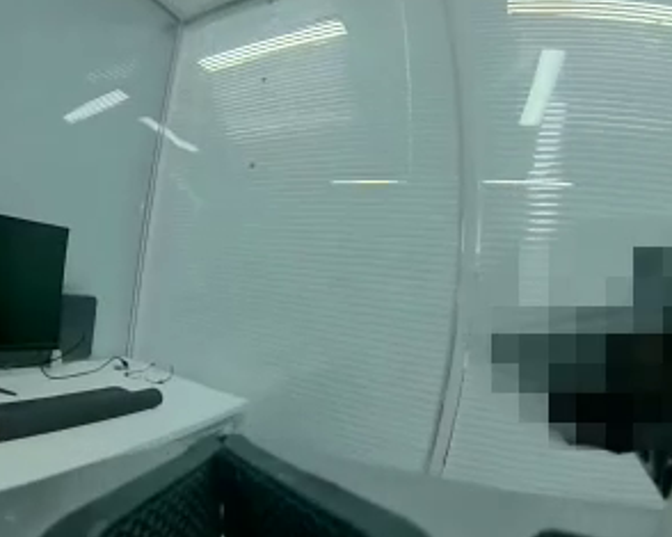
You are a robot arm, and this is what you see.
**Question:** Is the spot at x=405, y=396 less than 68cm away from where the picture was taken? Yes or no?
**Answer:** No

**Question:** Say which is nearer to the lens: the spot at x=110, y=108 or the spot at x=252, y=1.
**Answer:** The spot at x=110, y=108

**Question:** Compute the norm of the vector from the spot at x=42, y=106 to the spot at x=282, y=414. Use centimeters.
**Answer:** 128cm

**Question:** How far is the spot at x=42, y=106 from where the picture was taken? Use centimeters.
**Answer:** 77cm

